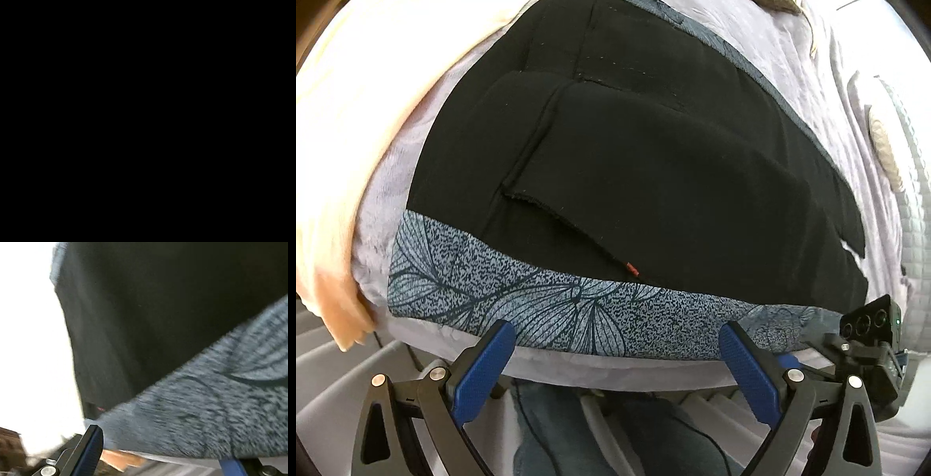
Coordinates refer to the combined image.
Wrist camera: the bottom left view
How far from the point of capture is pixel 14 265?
1.245m

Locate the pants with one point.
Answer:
[216,276]

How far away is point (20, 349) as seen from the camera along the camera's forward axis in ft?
4.081

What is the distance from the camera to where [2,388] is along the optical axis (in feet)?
3.807

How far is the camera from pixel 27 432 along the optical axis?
1.187 metres

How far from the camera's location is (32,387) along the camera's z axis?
1.266 m

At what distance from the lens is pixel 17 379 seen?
4.016 ft
